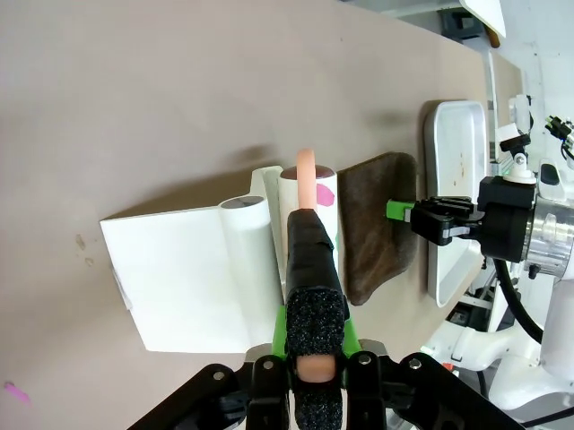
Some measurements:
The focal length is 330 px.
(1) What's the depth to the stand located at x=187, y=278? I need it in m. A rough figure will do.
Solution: 0.19 metres
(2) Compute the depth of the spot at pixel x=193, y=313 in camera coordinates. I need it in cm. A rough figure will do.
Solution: 19 centimetres
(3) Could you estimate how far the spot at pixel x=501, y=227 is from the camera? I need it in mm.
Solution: 282 millimetres
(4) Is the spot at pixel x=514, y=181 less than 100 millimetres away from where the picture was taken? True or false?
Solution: false
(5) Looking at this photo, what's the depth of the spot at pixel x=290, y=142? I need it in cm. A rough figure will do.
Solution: 28 centimetres
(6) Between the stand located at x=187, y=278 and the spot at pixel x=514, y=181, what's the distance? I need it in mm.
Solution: 322 millimetres
